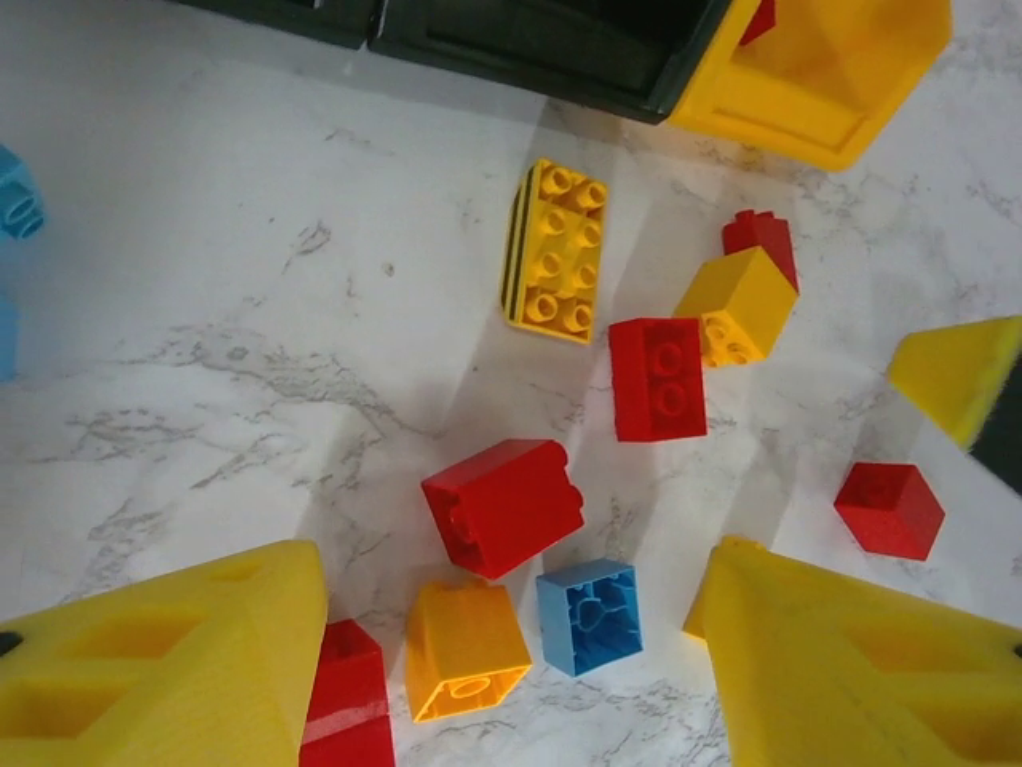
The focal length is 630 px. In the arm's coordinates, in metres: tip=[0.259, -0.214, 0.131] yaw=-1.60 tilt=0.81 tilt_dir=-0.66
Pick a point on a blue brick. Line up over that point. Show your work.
Blue brick: pixel (586, 600)
Going straight down, the gripper lands at: (317, 506)
Offset right in the picture: about 0.093 m
Offset up in the picture: about -0.036 m
Picture right, in the arm's axes = (cos(yaw), sin(yaw)) = (cos(-1.60), sin(-1.60)) = (-0.029, -1.000)
Picture up, in the arm's axes = (-sin(yaw), cos(yaw)) = (1.000, -0.029)
Move = offset right * picture right + offset up * picture up = 0.093 * (-0.029, -1.000) + (-0.036) * (1.000, -0.029) = (-0.039, -0.092) m
Target = tip + move = (0.259, -0.214) + (-0.039, -0.092) = (0.220, -0.306) m
Length of the move = sqrt((-0.039)^2 + (-0.092)^2) = 0.100 m
Lined up before moving (within 0.02 m)? 0.100 >= 0.02, so no
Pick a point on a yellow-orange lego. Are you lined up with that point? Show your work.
Yellow-orange lego: pixel (554, 230)
Going straight down, the gripper lands at: (317, 506)
Offset right in the picture: about 0.072 m
Offset up in the picture: about 0.096 m
Picture right, in the arm's axes = (cos(yaw), sin(yaw)) = (cos(-1.60), sin(-1.60)) = (-0.029, -1.000)
Picture up, in the arm's axes = (-sin(yaw), cos(yaw)) = (1.000, -0.029)
Move = offset right * picture right + offset up * picture up = 0.072 * (-0.029, -1.000) + 0.096 * (1.000, -0.029) = (0.094, -0.075) m
Target = tip + move = (0.259, -0.214) + (0.094, -0.075) = (0.353, -0.289) m
Length of the move = sqrt(0.094^2 + (-0.075)^2) = 0.120 m
Lined up (within 0.02 m)? 0.120 >= 0.02, so no
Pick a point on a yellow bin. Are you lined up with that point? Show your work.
Yellow bin: pixel (810, 91)
Going straight down, the gripper lands at: (317, 506)
Offset right in the picture: about 0.189 m
Offset up in the picture: about 0.174 m
Picture right, in the arm's axes = (cos(yaw), sin(yaw)) = (cos(-1.60), sin(-1.60)) = (-0.029, -1.000)
Picture up, in the arm's axes = (-sin(yaw), cos(yaw)) = (1.000, -0.029)
Move = offset right * picture right + offset up * picture up = 0.189 * (-0.029, -1.000) + 0.174 * (1.000, -0.029) = (0.169, -0.194) m
Target = tip + move = (0.259, -0.214) + (0.169, -0.194) = (0.428, -0.408) m
Length of the move = sqrt(0.169^2 + (-0.194)^2) = 0.257 m
Lined up (within 0.02 m)? 0.257 >= 0.02, so no
